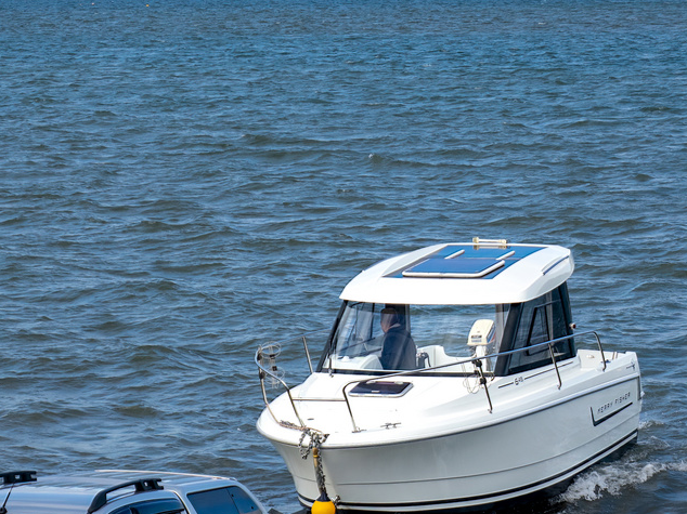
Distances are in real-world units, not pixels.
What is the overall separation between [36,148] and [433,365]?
36127 mm

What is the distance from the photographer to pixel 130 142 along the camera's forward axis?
175 feet

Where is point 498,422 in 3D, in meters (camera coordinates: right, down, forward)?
(1.76, 1.88, 17.04)

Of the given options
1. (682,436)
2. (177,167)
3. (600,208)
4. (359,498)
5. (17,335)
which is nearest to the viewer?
(359,498)

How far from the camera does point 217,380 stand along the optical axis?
23994 mm

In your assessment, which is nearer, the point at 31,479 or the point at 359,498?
the point at 31,479

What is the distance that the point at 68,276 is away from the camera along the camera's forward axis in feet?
104

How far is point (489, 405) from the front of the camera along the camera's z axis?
17.1 m

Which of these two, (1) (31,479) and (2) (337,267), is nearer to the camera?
(1) (31,479)

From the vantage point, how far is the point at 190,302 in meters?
29.4

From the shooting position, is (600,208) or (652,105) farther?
(652,105)

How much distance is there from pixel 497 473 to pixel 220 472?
3.97 m

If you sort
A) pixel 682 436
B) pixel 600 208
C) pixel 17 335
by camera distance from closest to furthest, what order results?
pixel 682 436 → pixel 17 335 → pixel 600 208

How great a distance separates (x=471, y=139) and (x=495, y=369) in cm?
3642

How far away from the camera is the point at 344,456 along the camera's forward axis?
54.5 feet

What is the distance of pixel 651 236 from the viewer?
3529 cm

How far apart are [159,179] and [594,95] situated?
94.7 ft

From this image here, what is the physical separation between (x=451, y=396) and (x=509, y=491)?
1.43 meters

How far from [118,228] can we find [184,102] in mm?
31376

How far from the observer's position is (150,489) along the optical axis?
12.4 m

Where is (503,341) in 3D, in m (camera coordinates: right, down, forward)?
(1.92, 1.02, 18.16)

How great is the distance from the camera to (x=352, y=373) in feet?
59.1

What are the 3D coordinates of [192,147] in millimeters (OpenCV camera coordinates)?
(-5164, -3725, 52177)
